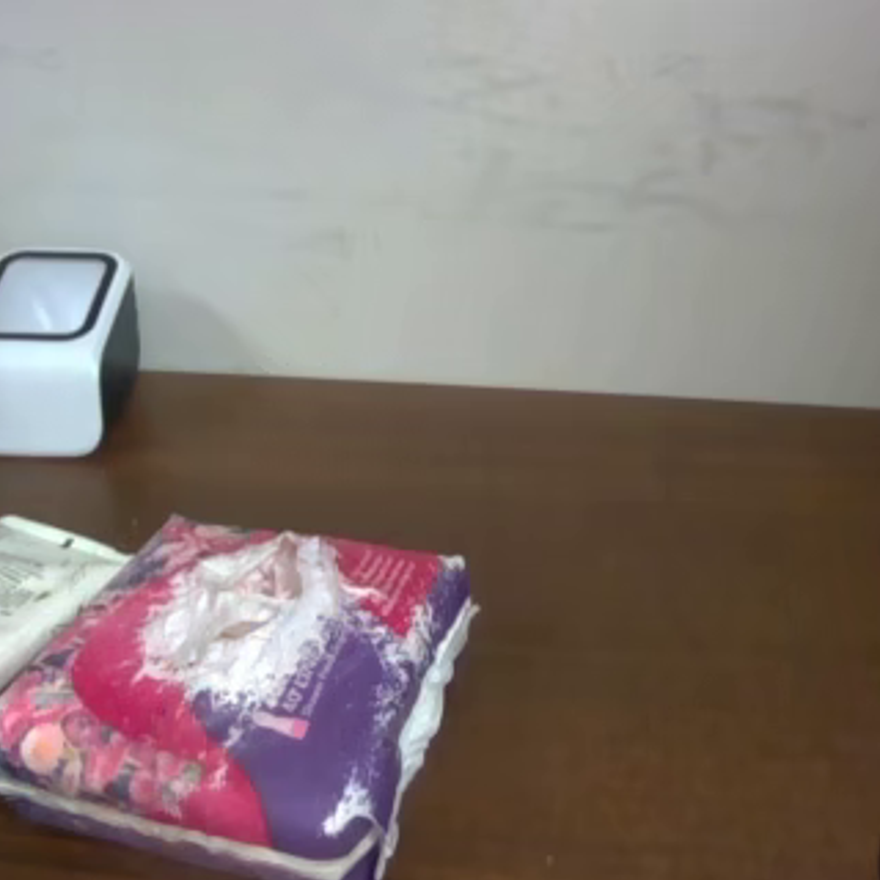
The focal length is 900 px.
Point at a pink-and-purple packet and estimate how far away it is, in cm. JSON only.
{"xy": [235, 699], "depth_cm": 26.5}
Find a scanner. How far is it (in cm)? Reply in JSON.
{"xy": [42, 347], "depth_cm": 50.0}
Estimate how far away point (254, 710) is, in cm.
26.2
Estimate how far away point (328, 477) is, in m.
0.512
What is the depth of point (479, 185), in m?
0.569
